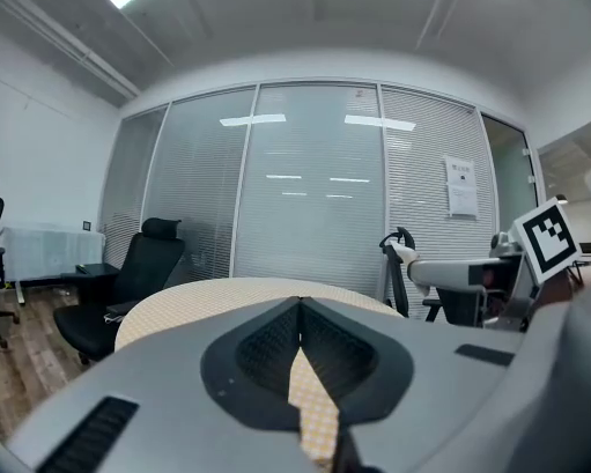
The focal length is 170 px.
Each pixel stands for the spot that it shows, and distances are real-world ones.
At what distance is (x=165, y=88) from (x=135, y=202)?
144.8cm

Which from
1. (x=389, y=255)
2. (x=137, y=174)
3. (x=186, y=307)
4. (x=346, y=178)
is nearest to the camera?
(x=186, y=307)

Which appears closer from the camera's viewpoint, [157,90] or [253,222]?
[253,222]

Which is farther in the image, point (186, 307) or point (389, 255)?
point (389, 255)

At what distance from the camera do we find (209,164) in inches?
51.00

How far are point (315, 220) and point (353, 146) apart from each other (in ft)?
2.05

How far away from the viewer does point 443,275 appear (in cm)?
14.4

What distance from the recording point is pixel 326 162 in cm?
117.6

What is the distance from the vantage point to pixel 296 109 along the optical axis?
3.922 ft

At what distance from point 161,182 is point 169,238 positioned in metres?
0.72

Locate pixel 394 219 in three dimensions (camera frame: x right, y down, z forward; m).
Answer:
(0.693, -0.108, 1.122)

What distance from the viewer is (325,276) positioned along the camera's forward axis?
119.2 centimetres

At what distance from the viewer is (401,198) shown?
1.11 meters

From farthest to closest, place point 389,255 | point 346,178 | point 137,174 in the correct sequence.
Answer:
1. point 137,174
2. point 346,178
3. point 389,255

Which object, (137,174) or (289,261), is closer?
(289,261)

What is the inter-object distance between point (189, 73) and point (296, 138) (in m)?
1.70

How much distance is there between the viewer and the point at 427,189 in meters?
1.09

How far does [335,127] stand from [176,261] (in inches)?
58.37

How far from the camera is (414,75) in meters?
1.04

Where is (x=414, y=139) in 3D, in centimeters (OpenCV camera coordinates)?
(94.3, -73.4, 108.3)

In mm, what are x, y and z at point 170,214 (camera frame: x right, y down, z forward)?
(-1113, -170, 1354)

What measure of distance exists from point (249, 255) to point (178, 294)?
2.080 ft

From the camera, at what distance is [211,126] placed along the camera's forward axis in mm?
1294
